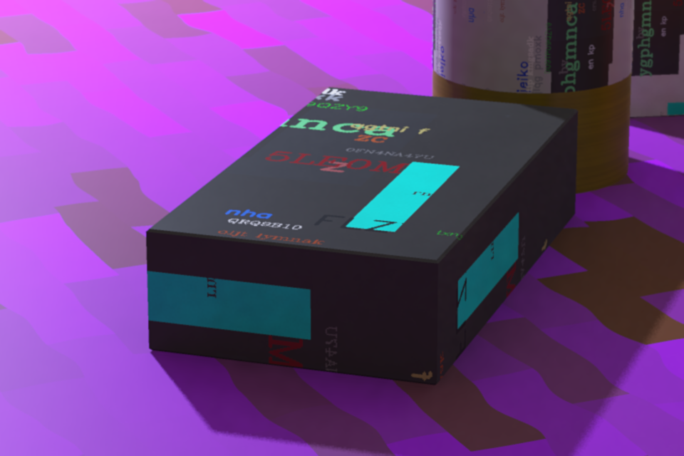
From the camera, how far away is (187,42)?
3.993 ft

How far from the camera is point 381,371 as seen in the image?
2.706 feet

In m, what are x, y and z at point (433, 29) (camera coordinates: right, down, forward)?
(0.035, -0.075, 1.015)

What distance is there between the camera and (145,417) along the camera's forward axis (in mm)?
797

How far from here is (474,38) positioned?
98.9 cm

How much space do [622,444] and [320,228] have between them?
4.87 inches

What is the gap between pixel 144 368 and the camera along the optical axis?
835mm

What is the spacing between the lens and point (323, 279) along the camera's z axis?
2.696 ft

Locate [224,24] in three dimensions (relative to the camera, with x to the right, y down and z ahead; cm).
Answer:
(-5.5, -9.5, 124.8)

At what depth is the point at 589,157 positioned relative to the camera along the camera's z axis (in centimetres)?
100.1

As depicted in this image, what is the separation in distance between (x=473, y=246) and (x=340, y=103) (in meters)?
0.143

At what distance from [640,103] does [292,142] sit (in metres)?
0.222

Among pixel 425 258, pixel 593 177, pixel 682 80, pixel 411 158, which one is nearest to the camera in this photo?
pixel 425 258

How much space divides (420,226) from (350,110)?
0.133m

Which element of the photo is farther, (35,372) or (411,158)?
(411,158)

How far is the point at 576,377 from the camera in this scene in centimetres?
82.7

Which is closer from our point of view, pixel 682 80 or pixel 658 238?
pixel 658 238
